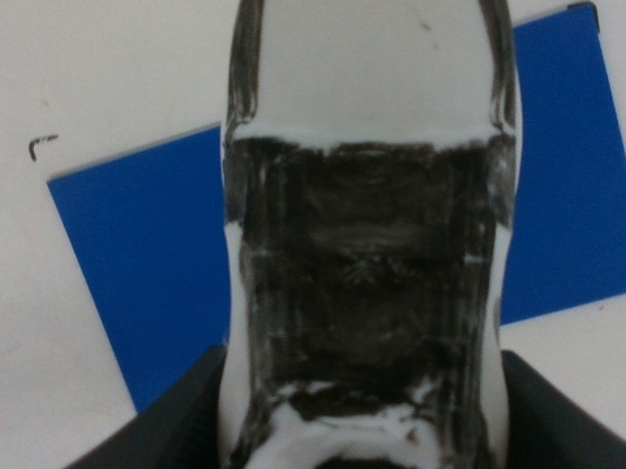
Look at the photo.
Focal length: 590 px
Input: Does the gap between the lens and the sneaker at (x=367, y=300) exceed 20 centimeters? Answer yes or no.
Output: no
Input: Quick one: pixel (x=488, y=184) nearer the lens than pixel (x=420, y=80)? Answer yes or no.
Output: no
Input: Tell me how far into the scene pixel (x=419, y=353) sits, measured from the camera.
Output: The camera's distance to pixel (x=419, y=353) comes out to 7.7 centimeters.
Input: Can you tell how far pixel (x=581, y=102) is from the camera?
Output: Pixel (x=581, y=102) sits 19.3 centimeters from the camera.
Input: Distance of pixel (x=204, y=219) from camera < 31 centimeters? Answer yes or no.
Output: yes
